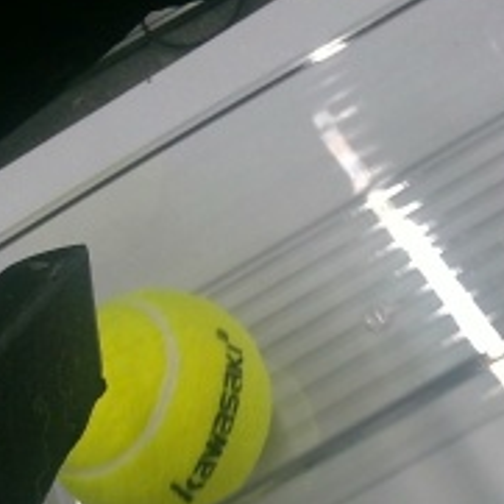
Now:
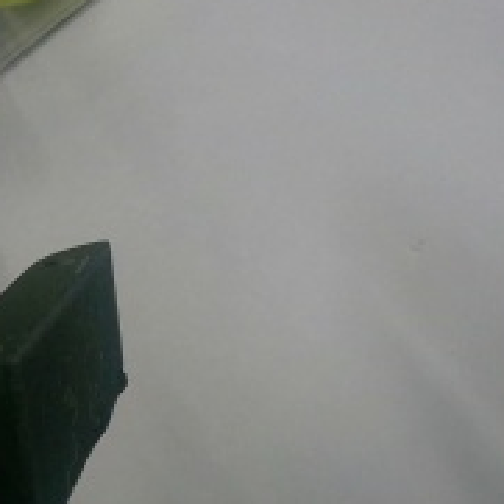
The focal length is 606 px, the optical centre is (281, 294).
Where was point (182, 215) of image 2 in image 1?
out of view
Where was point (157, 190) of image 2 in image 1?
out of view
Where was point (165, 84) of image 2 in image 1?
out of view
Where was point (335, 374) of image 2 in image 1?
out of view
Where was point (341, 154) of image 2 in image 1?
out of view
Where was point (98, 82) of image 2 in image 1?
out of view
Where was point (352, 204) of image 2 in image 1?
out of view
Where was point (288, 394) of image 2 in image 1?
out of view
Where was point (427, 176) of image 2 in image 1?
out of view
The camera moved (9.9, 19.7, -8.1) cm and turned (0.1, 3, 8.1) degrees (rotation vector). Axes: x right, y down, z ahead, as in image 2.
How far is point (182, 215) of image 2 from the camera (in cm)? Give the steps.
In image 1: out of view, so can't triangulate
Depth by eye: about 21.5 cm
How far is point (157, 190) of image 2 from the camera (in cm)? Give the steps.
In image 1: out of view, so can't triangulate
Depth by eye: about 22.3 cm
